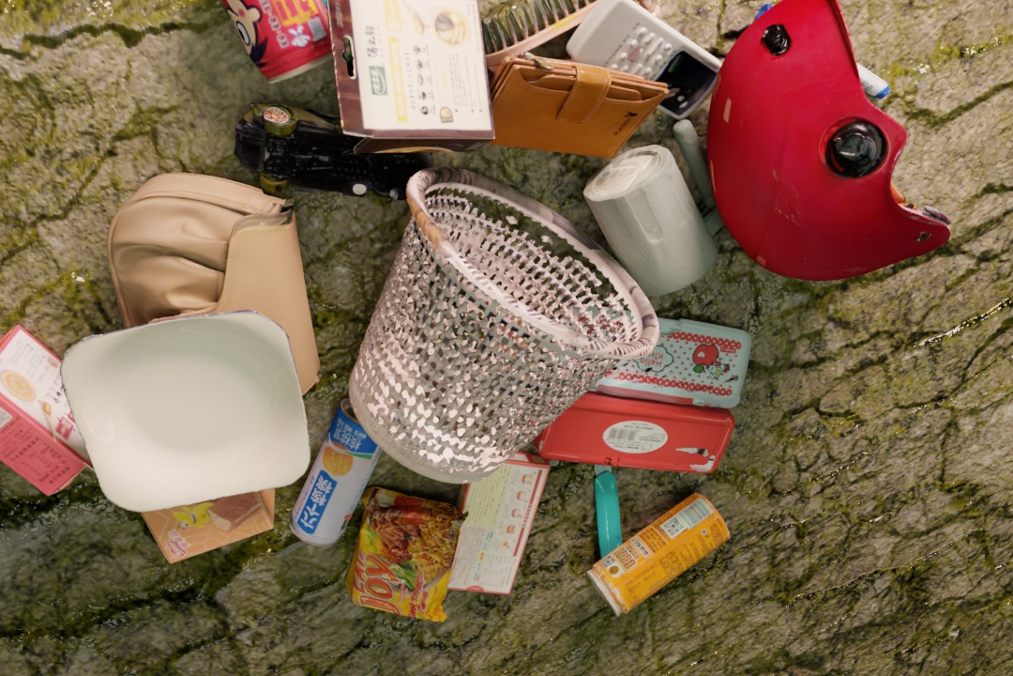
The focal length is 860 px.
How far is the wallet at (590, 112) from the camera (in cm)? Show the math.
Endpoints: (494, 76), (666, 97)
Real span: about 13.7 cm
Span in pixels = sqrt((666 - 494)^2 + (97 - 76)^2) = 173 px
Depth = focal length * real span / span in pixels = 860 * 13.7 / 173 = 68.1 cm
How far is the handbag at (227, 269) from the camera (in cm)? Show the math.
Endpoints: (146, 181), (306, 391)
Real span: about 21.2 cm
Span in pixels = sqrt((306 - 146)^2 + (391 - 181)^2) = 264 px
Depth = focal length * real span / span in pixels = 860 * 21.2 / 264 = 69.1 cm
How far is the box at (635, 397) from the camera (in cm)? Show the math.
Endpoints: (535, 440), (730, 439)
Real span: about 19.0 cm
Span in pixels = sqrt((730 - 535)^2 + (440 - 439)^2) = 195 px
Depth = focal length * real span / span in pixels = 860 * 19.0 / 195 = 83.8 cm
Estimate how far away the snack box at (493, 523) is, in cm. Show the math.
Endpoints: (516, 453), (472, 591)
Real span: about 14.6 cm
Span in pixels = sqrt((516 - 472)^2 + (591 - 453)^2) = 145 px
Depth = focal length * real span / span in pixels = 860 * 14.6 / 145 = 86.6 cm
